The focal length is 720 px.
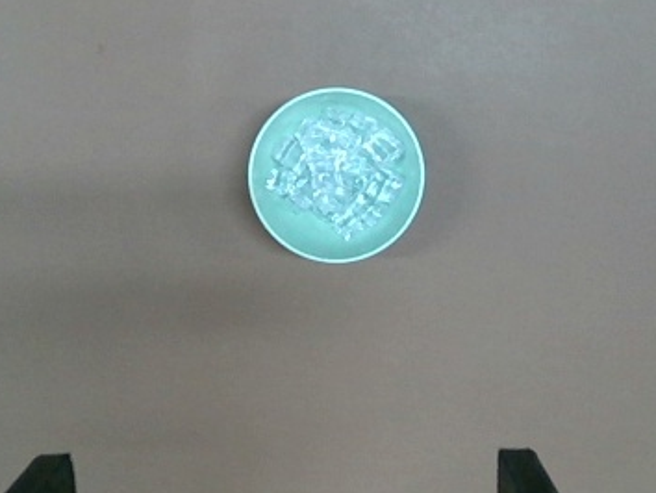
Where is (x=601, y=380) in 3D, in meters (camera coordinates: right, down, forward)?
(0.240, 0.118, 0.634)

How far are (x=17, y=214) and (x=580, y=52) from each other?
489 millimetres

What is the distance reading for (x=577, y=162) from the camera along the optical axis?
59.4 cm

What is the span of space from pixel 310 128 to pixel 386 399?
0.248 meters

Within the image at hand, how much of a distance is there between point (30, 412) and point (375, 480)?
12.31 inches

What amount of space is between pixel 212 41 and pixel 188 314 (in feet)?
0.759

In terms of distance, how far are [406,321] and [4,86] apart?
39.0 cm

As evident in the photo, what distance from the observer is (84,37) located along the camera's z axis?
57.6 centimetres

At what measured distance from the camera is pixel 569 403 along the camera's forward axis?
0.639 meters

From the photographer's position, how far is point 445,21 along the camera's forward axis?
57.1 cm

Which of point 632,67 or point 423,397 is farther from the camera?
point 423,397

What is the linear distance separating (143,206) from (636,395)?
46.0cm

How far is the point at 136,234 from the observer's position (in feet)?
2.001

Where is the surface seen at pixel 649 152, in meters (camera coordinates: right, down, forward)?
(0.269, -0.079, 0.592)

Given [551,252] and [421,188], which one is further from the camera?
[551,252]

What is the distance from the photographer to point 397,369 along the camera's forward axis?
2.078 feet

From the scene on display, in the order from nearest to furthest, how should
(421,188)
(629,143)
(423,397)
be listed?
1. (421,188)
2. (629,143)
3. (423,397)

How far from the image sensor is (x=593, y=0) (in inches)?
22.30

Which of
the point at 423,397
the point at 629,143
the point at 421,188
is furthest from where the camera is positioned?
the point at 423,397

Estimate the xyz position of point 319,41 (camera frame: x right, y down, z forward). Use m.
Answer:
(-0.007, -0.167, 0.575)

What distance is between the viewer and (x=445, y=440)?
647 millimetres

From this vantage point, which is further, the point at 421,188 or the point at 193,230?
the point at 193,230

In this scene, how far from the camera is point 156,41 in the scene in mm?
576
